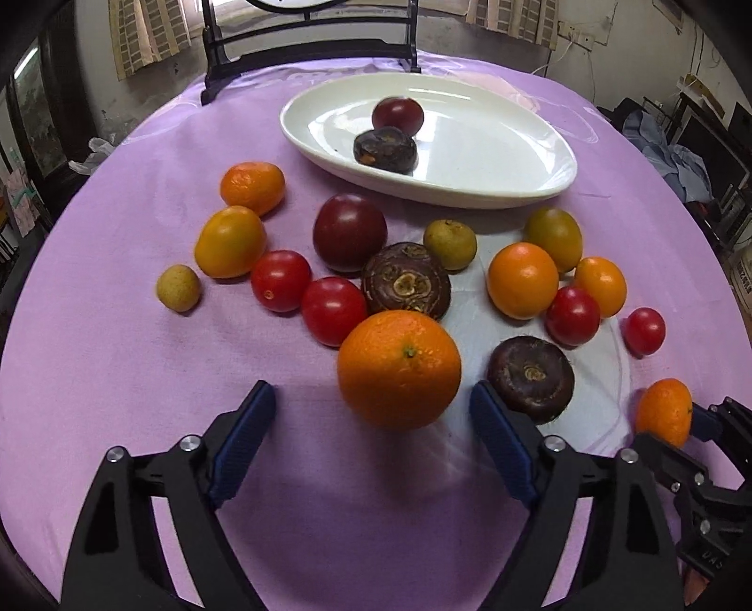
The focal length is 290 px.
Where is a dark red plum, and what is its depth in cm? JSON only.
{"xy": [398, 115], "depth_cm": 18.1}
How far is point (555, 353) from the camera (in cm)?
11.0
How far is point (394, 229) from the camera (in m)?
0.166
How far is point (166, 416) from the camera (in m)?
0.109
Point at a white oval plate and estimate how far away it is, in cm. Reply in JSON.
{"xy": [494, 155], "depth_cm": 20.8}
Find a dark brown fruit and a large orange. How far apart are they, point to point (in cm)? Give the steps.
Dark brown fruit: pixel (386, 149), depth ~ 16.5 cm
Large orange: pixel (400, 369), depth ~ 8.9 cm
Gap in the image plane ~ 12.1 cm
Depth gap = 16.5 - 8.9 = 7.6 cm
Straight-line distance = sqrt(gap in the image plane**2 + depth gap**2) = sqrt(12.1**2 + 7.6**2) = 14.3 cm
